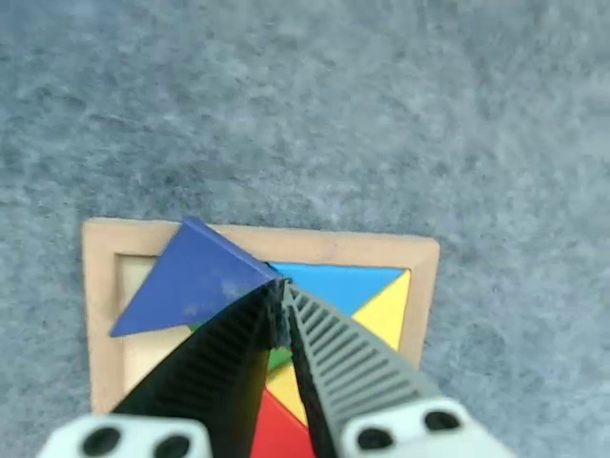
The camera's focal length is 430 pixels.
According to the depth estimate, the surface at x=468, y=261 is 16.4 cm from the camera.
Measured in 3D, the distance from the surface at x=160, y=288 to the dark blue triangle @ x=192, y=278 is 1.1 cm.
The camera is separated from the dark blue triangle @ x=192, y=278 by 14.2 cm.
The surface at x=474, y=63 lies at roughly 14.3 cm from the camera.
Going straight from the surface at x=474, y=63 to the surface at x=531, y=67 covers 2.0 cm.
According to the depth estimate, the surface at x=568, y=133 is 15.4 cm from the camera.
